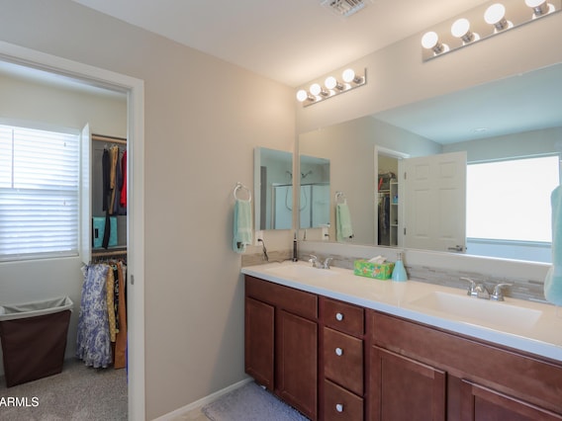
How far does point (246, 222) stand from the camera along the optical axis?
226cm

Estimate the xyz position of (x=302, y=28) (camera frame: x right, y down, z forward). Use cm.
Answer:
(13, -112, 186)

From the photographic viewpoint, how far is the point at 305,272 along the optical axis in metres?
2.41

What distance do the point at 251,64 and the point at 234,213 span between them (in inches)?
45.0

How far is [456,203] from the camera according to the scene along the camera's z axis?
5.72 ft

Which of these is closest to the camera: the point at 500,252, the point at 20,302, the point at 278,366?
the point at 500,252

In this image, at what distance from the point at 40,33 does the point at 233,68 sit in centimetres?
115

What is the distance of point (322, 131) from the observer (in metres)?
2.49

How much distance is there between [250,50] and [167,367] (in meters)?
2.20

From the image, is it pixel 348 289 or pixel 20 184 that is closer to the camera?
pixel 348 289

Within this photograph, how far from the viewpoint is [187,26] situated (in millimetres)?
1845

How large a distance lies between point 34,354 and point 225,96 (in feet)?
8.21

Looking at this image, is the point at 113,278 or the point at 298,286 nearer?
the point at 298,286

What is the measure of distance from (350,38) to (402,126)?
0.66 metres

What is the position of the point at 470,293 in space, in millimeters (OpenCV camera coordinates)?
(993, 433, 1572)

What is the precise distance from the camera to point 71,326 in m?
2.77

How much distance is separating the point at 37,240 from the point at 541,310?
357 centimetres

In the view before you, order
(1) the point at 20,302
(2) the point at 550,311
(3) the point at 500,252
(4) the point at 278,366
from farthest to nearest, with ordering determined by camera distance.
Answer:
(1) the point at 20,302, (4) the point at 278,366, (3) the point at 500,252, (2) the point at 550,311

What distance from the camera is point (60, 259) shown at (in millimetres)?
2768

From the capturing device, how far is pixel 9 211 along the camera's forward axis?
258 cm

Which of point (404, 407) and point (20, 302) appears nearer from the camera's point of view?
point (404, 407)

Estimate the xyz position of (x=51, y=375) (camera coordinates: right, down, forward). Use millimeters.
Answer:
(-1853, 1334, 2479)

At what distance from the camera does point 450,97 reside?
68.8 inches
